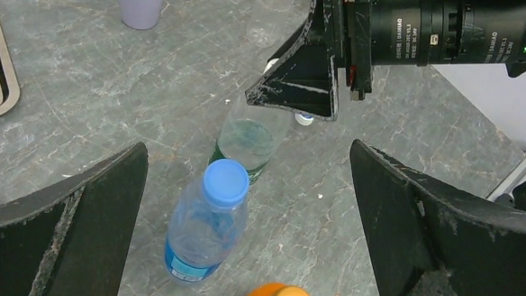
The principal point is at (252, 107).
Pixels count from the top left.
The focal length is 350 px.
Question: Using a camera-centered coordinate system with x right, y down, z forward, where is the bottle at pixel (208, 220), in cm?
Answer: (-3.2, 8.1, 25.1)

